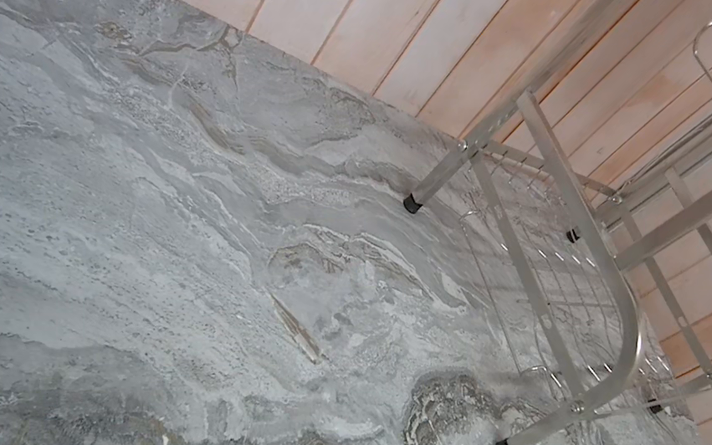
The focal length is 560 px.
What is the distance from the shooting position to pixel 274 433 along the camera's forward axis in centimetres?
32.2

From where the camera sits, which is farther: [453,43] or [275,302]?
[453,43]

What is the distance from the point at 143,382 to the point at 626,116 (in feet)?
2.261

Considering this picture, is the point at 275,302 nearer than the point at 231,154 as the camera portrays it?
Yes

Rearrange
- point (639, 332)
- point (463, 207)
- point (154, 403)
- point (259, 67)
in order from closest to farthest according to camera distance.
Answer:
point (154, 403) < point (639, 332) < point (259, 67) < point (463, 207)

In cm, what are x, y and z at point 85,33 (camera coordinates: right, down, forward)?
(-17.8, -11.5, 41.9)

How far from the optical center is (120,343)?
304 mm

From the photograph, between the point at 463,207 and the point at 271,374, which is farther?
the point at 463,207

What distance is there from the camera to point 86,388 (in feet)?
0.923

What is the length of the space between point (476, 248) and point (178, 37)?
32.0cm

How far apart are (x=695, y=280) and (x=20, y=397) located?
825mm

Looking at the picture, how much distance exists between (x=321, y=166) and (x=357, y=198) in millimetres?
40

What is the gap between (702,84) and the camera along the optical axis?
2.409ft

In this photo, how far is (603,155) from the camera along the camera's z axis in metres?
0.797

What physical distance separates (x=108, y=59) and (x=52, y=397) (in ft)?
0.758

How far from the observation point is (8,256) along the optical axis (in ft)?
0.980

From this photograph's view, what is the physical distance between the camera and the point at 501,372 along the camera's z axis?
18.88 inches

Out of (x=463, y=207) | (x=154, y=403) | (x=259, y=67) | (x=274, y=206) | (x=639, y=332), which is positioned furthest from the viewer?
(x=463, y=207)

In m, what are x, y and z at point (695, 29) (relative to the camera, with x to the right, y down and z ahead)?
(0.408, -0.213, 0.662)

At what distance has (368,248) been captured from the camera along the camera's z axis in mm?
467

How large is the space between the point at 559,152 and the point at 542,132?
0.019 m

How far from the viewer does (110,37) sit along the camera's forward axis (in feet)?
1.416

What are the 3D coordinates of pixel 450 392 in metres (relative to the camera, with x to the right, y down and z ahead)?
(0.075, 0.127, 0.426)
